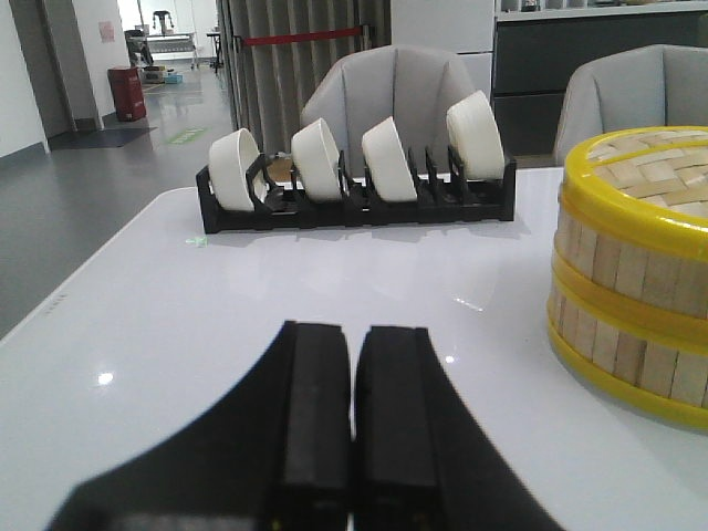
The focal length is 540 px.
Depth comparison between the surface at (570,495) and the black rack at (354,204): which is farther?
Answer: the black rack at (354,204)
Depth comparison between the surface at (638,91) and the surface at (189,360): which is farther?
Answer: the surface at (638,91)
Depth comparison between the surface at (72,383) and the surface at (682,335): which is farther?
Answer: the surface at (72,383)
